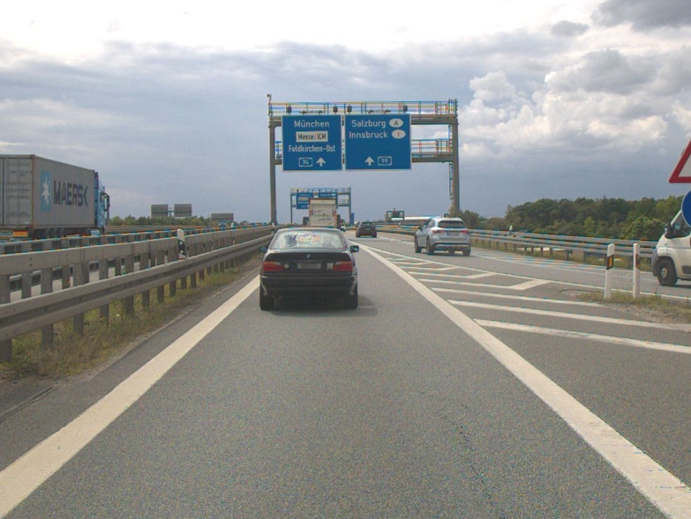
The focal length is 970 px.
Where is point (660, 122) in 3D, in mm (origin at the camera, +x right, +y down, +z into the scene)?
(5336, -2200, 16254)

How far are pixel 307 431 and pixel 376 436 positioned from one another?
1.67ft

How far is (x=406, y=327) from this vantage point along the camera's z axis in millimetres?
14015

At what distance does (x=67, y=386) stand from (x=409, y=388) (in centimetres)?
321

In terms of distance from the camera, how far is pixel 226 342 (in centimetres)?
1249

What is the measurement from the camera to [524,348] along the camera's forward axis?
1164cm

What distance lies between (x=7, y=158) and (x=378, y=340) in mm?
29816

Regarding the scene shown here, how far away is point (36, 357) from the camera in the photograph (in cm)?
1040

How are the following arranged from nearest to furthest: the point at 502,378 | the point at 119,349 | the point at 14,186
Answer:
the point at 502,378 < the point at 119,349 < the point at 14,186

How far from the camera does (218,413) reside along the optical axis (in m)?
7.92

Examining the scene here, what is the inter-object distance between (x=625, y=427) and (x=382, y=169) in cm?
6954

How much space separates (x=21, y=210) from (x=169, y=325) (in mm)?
25746

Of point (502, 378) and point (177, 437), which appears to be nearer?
point (177, 437)

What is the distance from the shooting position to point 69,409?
809 centimetres

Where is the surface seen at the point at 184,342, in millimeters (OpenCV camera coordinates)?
(-2039, 1000, 12360)

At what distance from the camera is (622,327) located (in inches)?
542

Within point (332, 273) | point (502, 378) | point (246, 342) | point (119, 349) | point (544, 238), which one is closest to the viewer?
point (502, 378)

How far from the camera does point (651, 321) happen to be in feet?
48.0

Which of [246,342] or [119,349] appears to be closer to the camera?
[119,349]

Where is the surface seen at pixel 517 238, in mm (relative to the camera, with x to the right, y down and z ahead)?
(8547, -998, 47895)

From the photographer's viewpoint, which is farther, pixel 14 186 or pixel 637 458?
pixel 14 186

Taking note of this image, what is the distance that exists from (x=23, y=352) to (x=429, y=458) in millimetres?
5887

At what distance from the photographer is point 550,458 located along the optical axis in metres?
6.51
